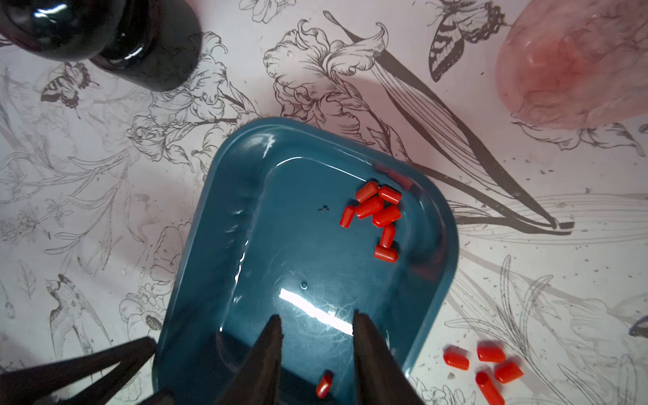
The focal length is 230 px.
wrist camera vertical offset from the gripper axis to the single sleeve at pixel [324, 384]
(in centimeters) Leave out the unit. Count down as positive.
+15.2
How far does the hand need to go straight ahead to be even with the single sleeve at pixel [324, 384] (centimeters)? Leave out the unit.
5.5
In the left-right direction, how far is the single sleeve at pixel [324, 384] from the fingers (centimeters)? Leave out the unit. Count right as positive.
+0.5
